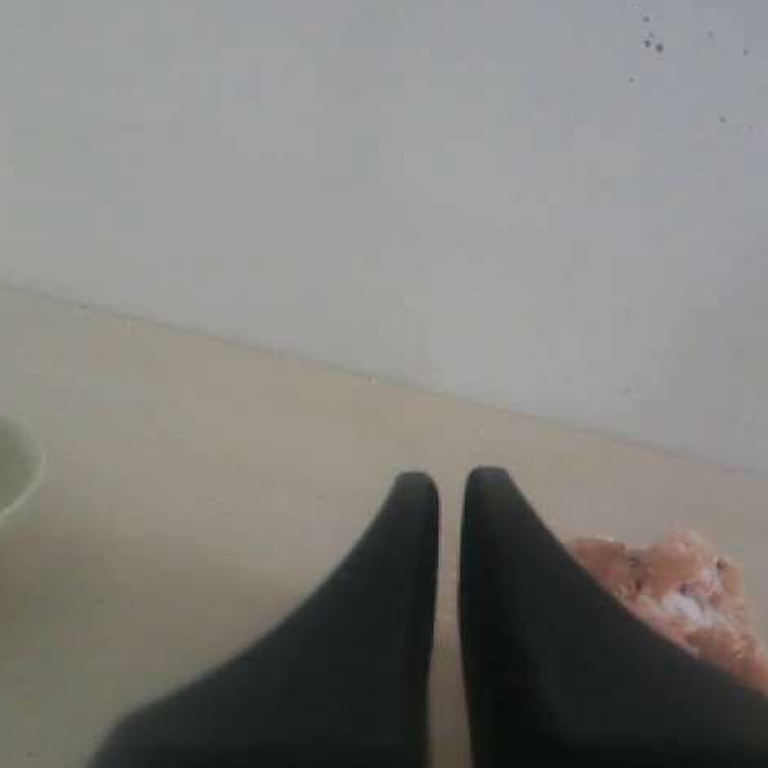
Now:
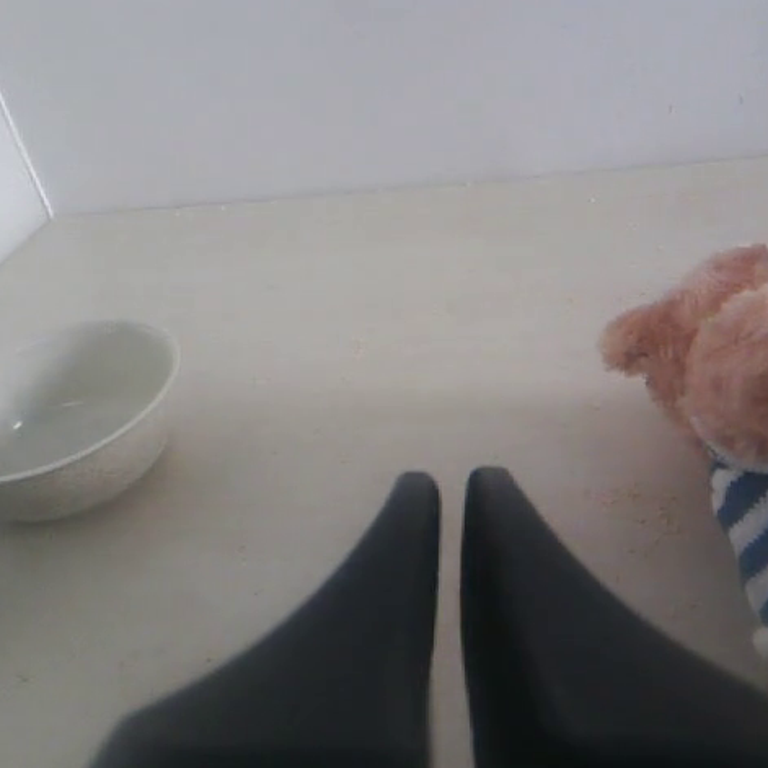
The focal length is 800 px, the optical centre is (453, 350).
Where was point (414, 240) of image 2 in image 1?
[308, 417]
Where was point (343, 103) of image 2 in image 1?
[284, 271]
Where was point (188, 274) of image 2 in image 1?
[72, 379]
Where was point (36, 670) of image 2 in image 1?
out of view
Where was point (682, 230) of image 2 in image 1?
[550, 489]
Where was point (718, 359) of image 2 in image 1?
hidden
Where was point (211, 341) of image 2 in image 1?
[72, 457]
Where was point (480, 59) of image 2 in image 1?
[420, 279]
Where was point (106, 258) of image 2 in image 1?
out of view
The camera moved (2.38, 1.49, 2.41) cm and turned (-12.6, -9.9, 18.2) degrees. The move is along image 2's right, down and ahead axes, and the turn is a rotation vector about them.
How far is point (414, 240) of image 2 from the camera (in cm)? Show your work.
Same point in image 1: (308, 417)
Lens distortion: small
With the camera's turn undone = (308, 417) rotated by (12.6, 9.9, -18.2) degrees = (446, 263)
Parallax in x = 446 − 414 = 32 px
Pixels from centre = 446 − 453 = -7 px
Depth = (focal length × move right − pixels from centre × move ahead) ÷ parallax = (800 × 2.38 − (-7) × 2.41) ÷ 32 = (1904 − (-16.87)) ÷ 32 = 1920.87 ÷ 32 = 60.0 cm
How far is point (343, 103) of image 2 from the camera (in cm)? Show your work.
Same point in image 1: (284, 271)
Lens distortion: small
With the camera's turn undone = (284, 271) rotated by (12.6, 9.9, -18.2) degrees = (375, 130)
Parallax in x = 375 − 343 = 32 px
Pixels from centre = 375 − 453 = -78 px
Depth = (focal length × move right − pixels from centre × move ahead) ÷ parallax = (800 × 2.38 − (-78) × 2.41) ÷ 32 = (1904 − (-187.98)) ÷ 32 = 2091.98 ÷ 32 = 65.4 cm
